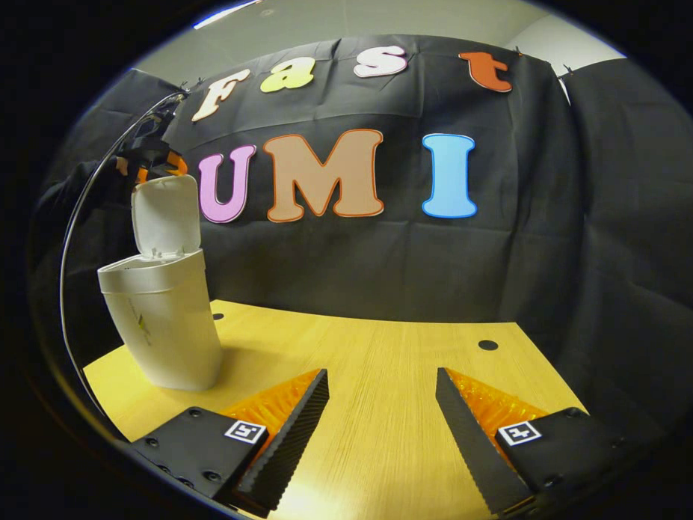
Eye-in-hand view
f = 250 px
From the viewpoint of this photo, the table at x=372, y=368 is 46.8 cm away.
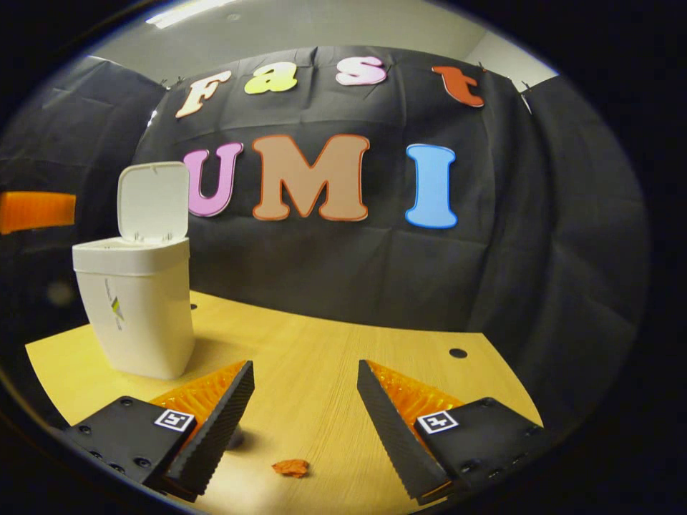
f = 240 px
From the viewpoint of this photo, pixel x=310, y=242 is 70.0 cm away.
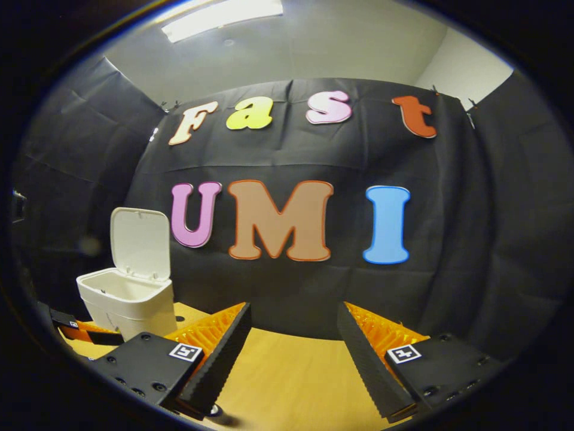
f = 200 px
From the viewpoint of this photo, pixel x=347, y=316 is 11.8 cm away.
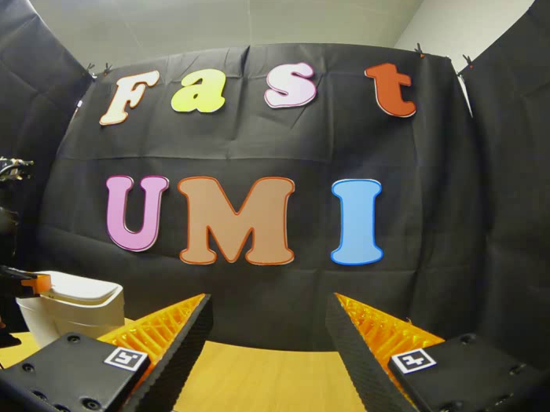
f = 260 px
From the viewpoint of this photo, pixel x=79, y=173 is 86.6 cm away.
